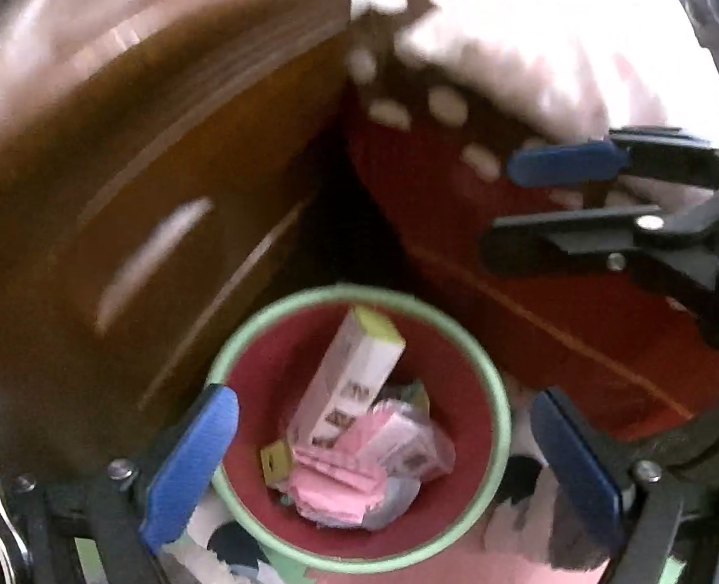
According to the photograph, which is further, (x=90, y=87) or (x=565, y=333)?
(x=565, y=333)

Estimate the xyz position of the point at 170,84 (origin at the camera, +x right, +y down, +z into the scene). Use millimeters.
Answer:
(-71, -76, 114)

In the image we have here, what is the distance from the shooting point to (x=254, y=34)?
135 mm

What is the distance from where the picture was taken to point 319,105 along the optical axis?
0.819ft

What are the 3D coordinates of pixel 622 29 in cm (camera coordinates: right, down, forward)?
(15.0, -15.3, 14.3)

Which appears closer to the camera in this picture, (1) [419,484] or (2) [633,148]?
(2) [633,148]

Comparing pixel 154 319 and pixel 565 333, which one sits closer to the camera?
pixel 154 319

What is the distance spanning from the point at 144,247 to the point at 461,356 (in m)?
0.260

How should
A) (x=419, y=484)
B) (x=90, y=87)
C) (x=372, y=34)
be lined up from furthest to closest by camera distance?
(x=419, y=484), (x=372, y=34), (x=90, y=87)

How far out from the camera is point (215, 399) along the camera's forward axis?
4.01 inches

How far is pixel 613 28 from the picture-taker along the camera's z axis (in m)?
0.143

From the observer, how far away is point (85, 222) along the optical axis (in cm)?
12.4

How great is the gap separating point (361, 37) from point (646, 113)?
0.201 metres

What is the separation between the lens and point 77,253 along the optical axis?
0.420 feet

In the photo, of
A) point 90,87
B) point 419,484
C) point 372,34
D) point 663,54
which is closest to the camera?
point 90,87

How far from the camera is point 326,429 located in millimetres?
323

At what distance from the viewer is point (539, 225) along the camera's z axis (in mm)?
93

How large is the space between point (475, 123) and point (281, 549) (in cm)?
33.5

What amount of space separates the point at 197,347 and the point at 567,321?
35.0 centimetres

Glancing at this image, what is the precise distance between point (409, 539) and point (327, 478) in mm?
86

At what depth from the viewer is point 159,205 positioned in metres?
0.165

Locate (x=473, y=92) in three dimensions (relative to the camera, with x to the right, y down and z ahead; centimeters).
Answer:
(7.6, -13.5, 22.7)

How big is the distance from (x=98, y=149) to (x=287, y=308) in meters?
0.226
